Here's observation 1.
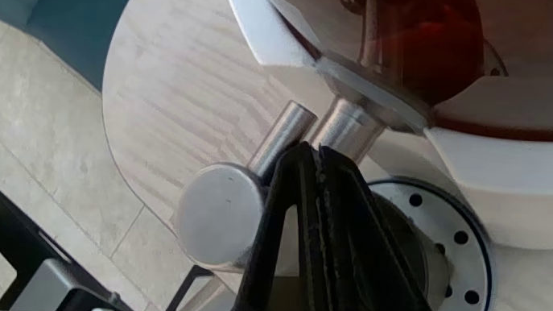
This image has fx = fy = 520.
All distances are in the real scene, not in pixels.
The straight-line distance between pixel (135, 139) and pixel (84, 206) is 119.7cm.
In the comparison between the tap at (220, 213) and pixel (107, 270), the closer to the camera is the tap at (220, 213).
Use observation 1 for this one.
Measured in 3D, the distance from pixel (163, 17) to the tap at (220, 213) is 40.9cm.
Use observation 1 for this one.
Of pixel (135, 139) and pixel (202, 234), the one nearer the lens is pixel (202, 234).
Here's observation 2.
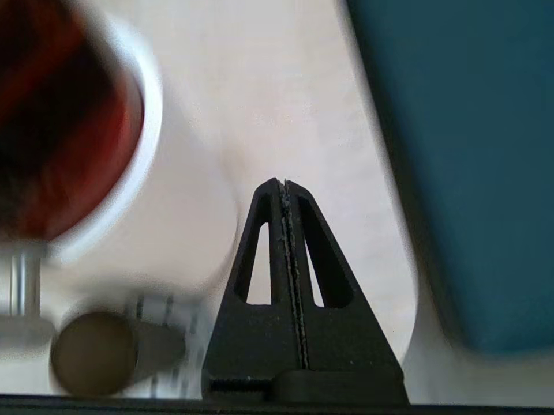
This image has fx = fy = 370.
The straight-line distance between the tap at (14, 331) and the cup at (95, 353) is 8.5cm.
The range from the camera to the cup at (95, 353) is 25.1cm.
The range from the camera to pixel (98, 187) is 20.3cm.
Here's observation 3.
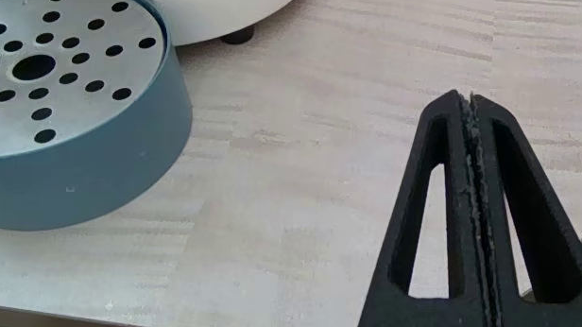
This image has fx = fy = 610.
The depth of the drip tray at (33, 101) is 26.7cm.
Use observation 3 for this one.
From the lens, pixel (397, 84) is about 32.8cm away.
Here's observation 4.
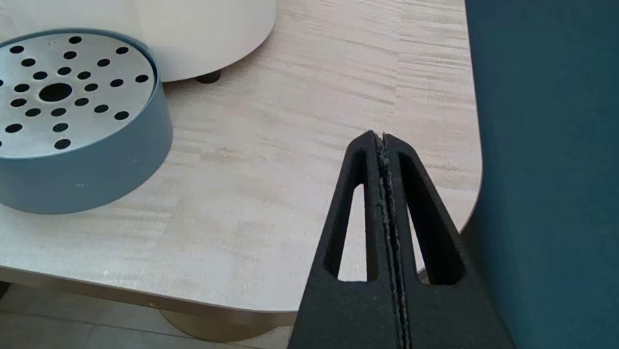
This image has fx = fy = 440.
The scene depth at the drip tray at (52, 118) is 24.4cm.
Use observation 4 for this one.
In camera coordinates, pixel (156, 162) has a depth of 28.6cm.
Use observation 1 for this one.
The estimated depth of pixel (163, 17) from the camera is 49.0cm.
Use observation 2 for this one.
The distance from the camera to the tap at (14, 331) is 17.7cm.
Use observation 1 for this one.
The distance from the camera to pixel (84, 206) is 156.7cm.
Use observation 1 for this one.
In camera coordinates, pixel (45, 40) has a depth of 104.2cm.
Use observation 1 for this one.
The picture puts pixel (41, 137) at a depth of 171.8cm.
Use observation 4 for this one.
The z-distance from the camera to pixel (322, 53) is 38.3cm.
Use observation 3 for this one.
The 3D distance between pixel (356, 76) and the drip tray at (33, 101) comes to 15.5cm.
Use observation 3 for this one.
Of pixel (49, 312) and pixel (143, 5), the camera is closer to pixel (49, 312).
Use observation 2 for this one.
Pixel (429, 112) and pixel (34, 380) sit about 76.0cm from each other.
